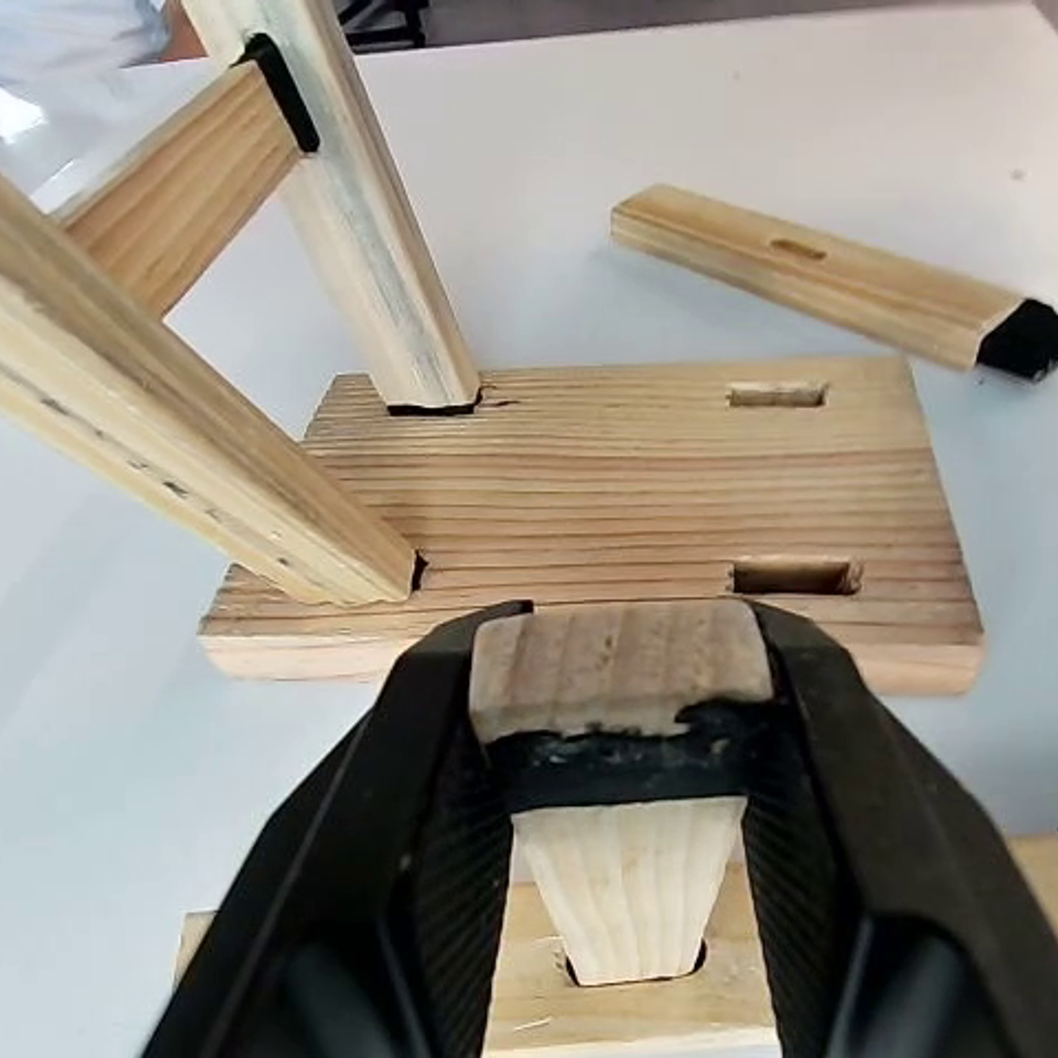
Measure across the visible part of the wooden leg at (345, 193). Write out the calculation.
Actual span ~ 3.6 cm
Edges: (296, 219), (395, 169)
Span in the image = sqrt((395 - 296)**2 + (219 - 169)**2) = 111 px
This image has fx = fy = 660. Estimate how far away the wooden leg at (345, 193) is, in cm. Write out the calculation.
Distance from the camera = focal length * actual span / span in the image = 660 * 3.6 / 111 = 21.4 cm
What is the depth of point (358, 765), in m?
0.061
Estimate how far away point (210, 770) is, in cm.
20.9
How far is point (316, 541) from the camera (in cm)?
17.8
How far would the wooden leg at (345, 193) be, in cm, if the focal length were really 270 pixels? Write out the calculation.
Distance from the camera = focal length * actual span / span in the image = 270 * 3.6 / 111 = 8.8 cm
